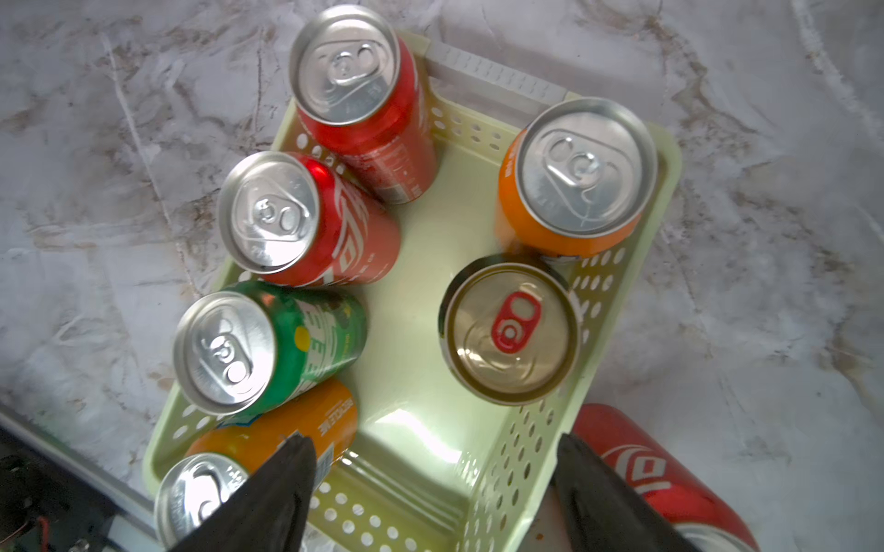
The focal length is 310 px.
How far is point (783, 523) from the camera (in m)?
0.21
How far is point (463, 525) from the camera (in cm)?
23.1
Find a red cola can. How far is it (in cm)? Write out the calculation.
Location: (357, 90)
Opposite edges: (301, 121), (422, 91)
Size in the image = sqrt((422 - 301)^2 + (121 - 91)^2) = 125 px
True size: about 6.1 cm
Depth = focal length * true size / size in the image = 310 * 6.1 / 125 = 15.1 cm
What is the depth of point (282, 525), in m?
0.08
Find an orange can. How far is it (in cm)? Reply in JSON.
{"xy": [578, 169], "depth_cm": 12.6}
